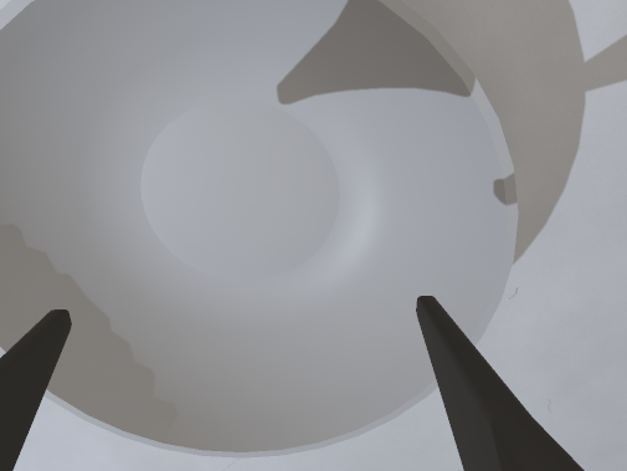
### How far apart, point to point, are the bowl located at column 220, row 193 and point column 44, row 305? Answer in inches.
I get 2.8 inches.

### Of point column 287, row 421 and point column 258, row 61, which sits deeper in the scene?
The more distant is point column 287, row 421.

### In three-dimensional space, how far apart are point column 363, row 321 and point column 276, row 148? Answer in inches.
approx 2.8 inches

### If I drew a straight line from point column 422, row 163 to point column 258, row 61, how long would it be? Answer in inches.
Approximately 2.4 inches.

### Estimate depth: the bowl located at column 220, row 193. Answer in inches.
Depth: 7.9 inches.

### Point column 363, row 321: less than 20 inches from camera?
yes

